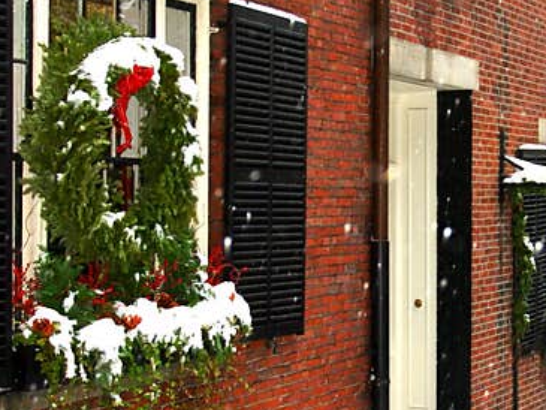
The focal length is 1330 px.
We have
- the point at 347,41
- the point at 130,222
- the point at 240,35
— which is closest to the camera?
the point at 130,222

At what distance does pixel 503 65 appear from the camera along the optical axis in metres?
10.8

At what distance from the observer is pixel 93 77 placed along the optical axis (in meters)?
5.53

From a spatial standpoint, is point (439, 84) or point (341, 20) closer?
point (341, 20)

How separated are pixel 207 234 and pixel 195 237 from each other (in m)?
0.37

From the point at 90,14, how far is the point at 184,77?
0.51m

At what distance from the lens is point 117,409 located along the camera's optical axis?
19.5ft

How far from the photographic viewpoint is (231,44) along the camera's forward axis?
6.89 m

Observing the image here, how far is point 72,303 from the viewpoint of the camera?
5596 millimetres

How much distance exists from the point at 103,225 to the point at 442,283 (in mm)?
5006

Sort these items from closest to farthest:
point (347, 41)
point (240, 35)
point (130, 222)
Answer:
point (130, 222) < point (240, 35) < point (347, 41)

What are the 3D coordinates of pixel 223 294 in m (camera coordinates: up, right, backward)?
(-0.42, -0.23, -6.33)

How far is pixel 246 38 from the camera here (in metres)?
7.02

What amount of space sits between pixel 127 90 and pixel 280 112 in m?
1.80

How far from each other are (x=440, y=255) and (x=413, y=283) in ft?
1.02

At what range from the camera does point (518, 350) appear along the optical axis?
10.8m

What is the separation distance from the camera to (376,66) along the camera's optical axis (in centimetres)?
849

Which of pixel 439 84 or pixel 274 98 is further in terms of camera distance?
pixel 439 84

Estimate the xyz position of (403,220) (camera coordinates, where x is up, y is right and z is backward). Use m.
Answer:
(-0.12, 1.01, -10.30)

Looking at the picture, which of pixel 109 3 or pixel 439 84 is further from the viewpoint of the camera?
pixel 439 84

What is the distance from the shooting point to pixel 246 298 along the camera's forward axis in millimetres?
7022

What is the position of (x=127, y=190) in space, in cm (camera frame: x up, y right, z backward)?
(6, -68, -631)

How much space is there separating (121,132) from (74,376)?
1.09 metres
